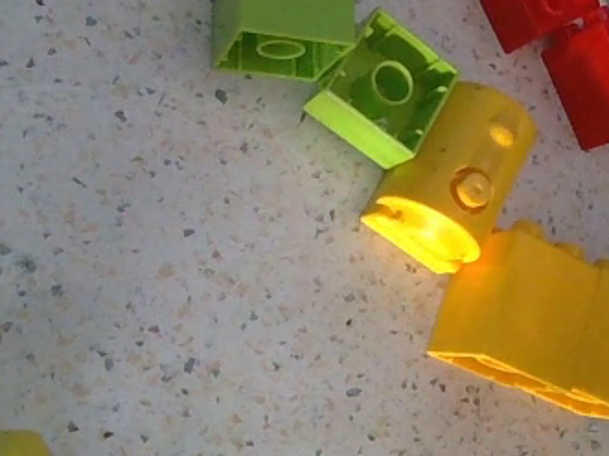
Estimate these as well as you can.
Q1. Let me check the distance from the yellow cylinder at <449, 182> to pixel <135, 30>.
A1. 95 millimetres

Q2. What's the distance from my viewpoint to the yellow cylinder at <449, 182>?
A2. 194 millimetres

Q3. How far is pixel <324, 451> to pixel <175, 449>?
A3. 41 millimetres

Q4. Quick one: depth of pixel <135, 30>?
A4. 200 millimetres

